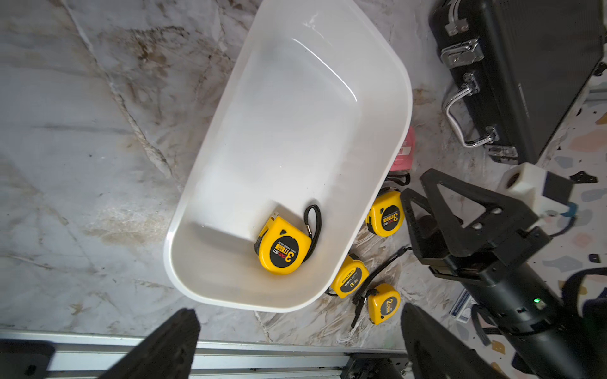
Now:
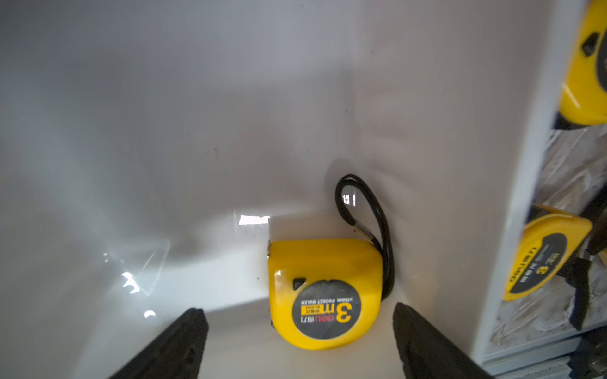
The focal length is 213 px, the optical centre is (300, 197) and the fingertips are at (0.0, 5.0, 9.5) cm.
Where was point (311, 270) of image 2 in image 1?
[289, 230]
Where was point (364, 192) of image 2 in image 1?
[317, 215]
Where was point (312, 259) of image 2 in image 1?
[290, 227]
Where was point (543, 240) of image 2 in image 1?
[356, 268]
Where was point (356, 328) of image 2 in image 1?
[289, 268]
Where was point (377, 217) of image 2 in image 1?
[316, 226]
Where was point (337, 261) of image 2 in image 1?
[298, 233]
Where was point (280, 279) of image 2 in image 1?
[277, 225]
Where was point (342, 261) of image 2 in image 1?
[299, 234]
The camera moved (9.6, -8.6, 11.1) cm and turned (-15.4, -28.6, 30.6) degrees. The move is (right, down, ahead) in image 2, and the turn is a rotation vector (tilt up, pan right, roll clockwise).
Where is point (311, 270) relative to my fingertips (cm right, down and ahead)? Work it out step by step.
In image 1: (289, 230)
Lens distortion: small
Without the rotation = (289, 230) rotated by (15.4, 28.6, -30.6) degrees = (402, 145)
Parallax in y = 145 - 270 = -125 px
Pixels from centre = 145 - 197 = -52 px
Depth = (focal length · move down - pixels from centre · move ahead) / parallax = (213 · (-8.6) - (-52) · 11.1) / (-125) = (-1831.8 - (-577.2)) / (-125) = -1254.6 / (-125) = 10.0 cm
Right of the camera ≈ 0.5 cm
Down from the camera ≈ 3.2 cm
From the fingertips = (right, down, depth) - fingertips = (0.5, 3.2, 10.0) - (0.0, 5.0, 9.5) = (0.5, -1.8, 0.5) cm
Between the fingers? maybe
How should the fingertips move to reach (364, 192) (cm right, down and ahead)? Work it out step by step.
In image 1: (317, 215)
Lens distortion: small
Without the rotation = (317, 215) rotated by (15.4, 28.6, -30.6) degrees = (427, 110)
Parallax in y = 110 - 192 = -82 px
Pixels from centre = 110 - 197 = -87 px
Depth = (focal length · move down - pixels from centre · move ahead) / parallax = (213 · (-8.6) - (-87) · 11.1) / (-82) = (-1831.8 - (-965.7)) / (-82) = -866.1 / (-82) = 10.6 cm
Right of the camera = (x - centre x) · depth / focal length = (364 - 300) · 10.6 / 213 = 3.2 cm
Down from the camera = (y - centre y) · depth / focal length = (192 - 197) · 10.6 / 213 = -0.2 cm
From the fingertips = (right, down, depth) - fingertips = (3.2, -0.2, 10.6) - (0.0, 5.0, 9.5) = (3.2, -5.2, 1.1) cm
Between the fingers? no
